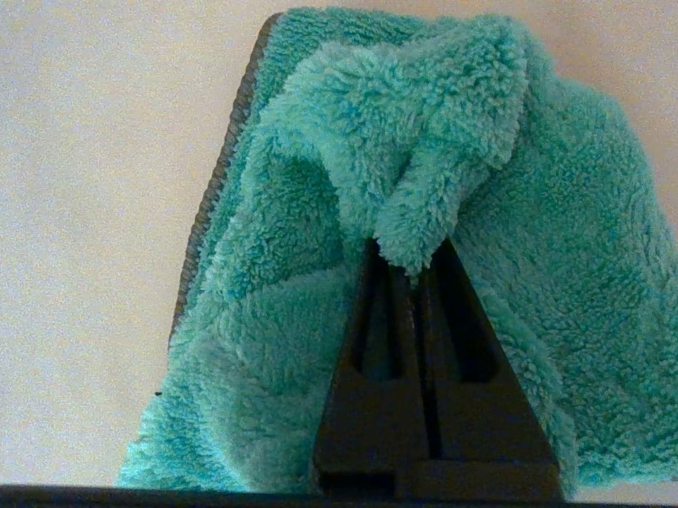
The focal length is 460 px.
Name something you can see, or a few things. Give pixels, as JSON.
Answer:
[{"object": "fluffy teal cloth", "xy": [549, 233]}]

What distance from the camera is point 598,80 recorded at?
0.133 metres

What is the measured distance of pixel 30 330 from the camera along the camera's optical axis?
17.8cm

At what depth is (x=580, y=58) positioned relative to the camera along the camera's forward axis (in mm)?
134

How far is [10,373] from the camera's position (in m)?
0.181

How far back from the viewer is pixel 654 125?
0.424ft

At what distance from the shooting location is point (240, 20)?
0.153 m

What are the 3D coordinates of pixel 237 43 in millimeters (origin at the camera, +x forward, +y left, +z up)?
(154, 33, 69)

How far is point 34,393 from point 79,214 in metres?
0.070

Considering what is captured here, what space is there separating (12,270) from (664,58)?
0.232 meters

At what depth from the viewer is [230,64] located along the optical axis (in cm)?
15.5

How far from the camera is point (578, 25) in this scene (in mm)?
135

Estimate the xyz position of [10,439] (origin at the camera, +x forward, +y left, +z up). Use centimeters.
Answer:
(17.9, 12.4, -7.1)
